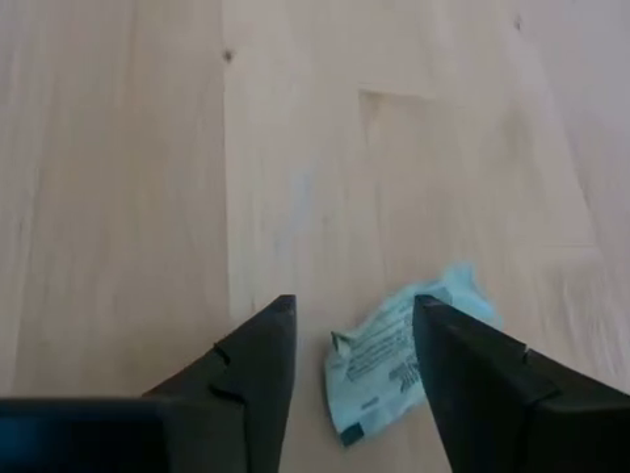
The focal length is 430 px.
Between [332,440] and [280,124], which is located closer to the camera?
[332,440]

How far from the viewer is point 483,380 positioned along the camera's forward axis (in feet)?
0.230

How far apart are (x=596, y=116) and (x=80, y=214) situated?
0.213 metres

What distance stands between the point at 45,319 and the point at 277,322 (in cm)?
5.6

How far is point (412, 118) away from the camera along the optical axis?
15.5 centimetres

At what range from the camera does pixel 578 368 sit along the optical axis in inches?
5.63

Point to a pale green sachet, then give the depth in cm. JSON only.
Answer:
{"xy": [395, 361], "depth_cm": 12.1}

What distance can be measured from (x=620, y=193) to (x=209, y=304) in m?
0.177

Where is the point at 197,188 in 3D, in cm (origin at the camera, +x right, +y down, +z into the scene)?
(-3.3, -1.4, 12.0)

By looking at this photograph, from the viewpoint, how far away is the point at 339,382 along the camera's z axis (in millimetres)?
114

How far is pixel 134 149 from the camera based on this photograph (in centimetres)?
11.7

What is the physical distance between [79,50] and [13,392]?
93mm

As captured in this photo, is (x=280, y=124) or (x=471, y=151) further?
(x=471, y=151)

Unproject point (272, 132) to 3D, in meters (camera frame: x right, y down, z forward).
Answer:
(-0.014, -0.033, 0.134)

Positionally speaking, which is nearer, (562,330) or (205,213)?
(205,213)

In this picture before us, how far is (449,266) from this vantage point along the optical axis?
13.9cm

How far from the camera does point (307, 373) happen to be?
113 millimetres

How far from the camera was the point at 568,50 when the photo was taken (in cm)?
20.4
